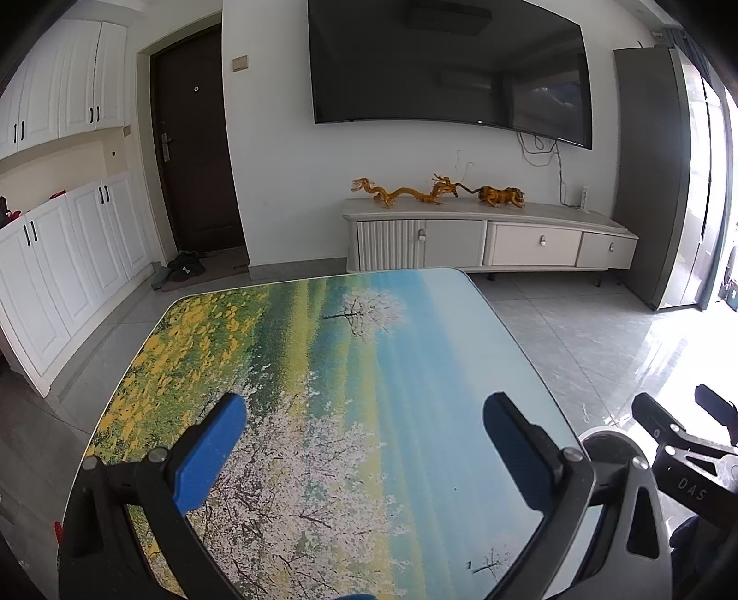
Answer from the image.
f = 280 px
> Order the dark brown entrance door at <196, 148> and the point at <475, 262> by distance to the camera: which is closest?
the point at <475, 262>
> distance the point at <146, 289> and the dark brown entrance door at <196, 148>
114.0 centimetres
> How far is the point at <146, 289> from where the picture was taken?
168.4 centimetres
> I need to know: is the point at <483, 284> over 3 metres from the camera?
no
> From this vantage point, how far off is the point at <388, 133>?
114.7 centimetres
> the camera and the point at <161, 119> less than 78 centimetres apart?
no
